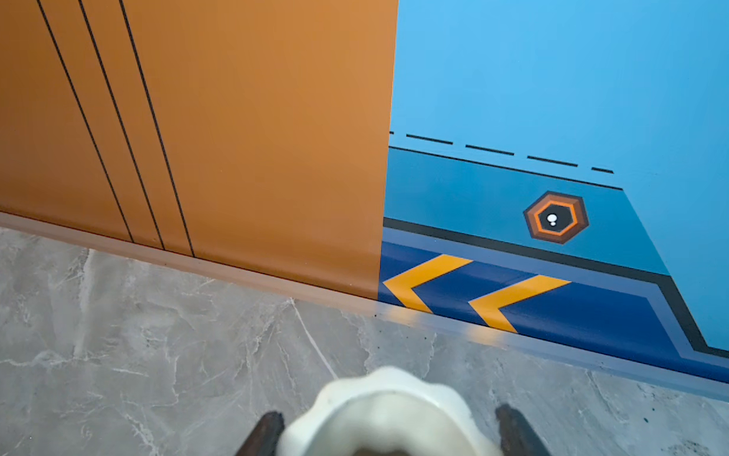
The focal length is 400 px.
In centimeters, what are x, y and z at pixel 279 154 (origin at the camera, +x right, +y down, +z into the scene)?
(-7.1, -6.0, 34.2)

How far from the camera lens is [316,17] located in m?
0.267

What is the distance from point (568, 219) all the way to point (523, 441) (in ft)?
0.838

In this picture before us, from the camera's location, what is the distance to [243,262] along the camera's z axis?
1.419 feet

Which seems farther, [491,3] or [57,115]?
[57,115]

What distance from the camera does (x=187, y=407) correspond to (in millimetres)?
308

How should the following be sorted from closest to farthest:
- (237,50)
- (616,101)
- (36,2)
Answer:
(616,101) → (237,50) → (36,2)

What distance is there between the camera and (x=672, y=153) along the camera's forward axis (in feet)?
0.811

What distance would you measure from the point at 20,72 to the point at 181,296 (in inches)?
9.09

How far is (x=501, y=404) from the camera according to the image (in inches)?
12.09

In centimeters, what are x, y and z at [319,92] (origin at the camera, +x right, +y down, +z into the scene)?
(-3.3, -9.6, 29.8)

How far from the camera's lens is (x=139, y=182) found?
409 mm

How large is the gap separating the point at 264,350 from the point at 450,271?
0.567 feet

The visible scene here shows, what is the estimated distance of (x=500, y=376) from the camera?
1.062ft

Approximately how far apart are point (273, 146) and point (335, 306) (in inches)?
5.73

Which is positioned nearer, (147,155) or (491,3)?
(491,3)

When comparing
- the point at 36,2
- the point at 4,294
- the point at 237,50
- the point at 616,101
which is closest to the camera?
the point at 616,101

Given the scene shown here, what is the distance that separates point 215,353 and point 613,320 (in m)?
0.341

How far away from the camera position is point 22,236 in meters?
0.438

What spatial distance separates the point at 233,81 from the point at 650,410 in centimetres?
40.7

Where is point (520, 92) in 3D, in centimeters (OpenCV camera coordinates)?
(10.5, -8.5, 25.4)

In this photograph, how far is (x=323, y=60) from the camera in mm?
283

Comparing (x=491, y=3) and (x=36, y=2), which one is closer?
(x=491, y=3)
